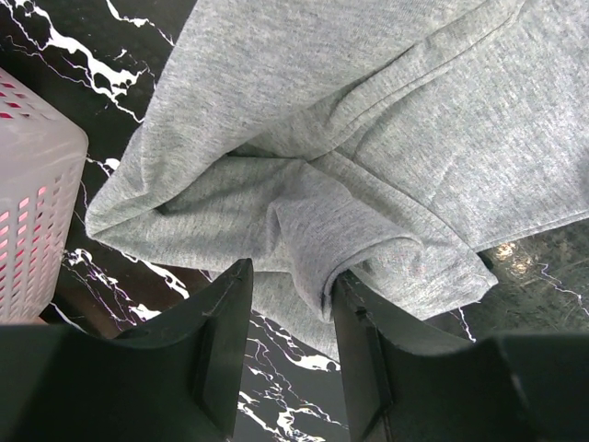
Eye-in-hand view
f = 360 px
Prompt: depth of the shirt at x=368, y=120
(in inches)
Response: 6.8 inches.

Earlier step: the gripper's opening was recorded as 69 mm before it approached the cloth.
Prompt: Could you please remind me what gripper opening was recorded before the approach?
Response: The recorded gripper opening was 69 mm.

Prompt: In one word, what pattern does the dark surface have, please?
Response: Marbled

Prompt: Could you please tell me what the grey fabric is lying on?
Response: The grey fabric is lying on a black surface with white, marble-like veins.

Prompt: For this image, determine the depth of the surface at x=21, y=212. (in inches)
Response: 7.7 inches.

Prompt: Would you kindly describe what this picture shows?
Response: Two black gripper fingers are at a fold of a crumpled grey garment on a black marble-patterned surface, with part of a perforated pale pink basket at the left.

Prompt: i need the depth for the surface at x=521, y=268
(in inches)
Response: 7.0 inches.

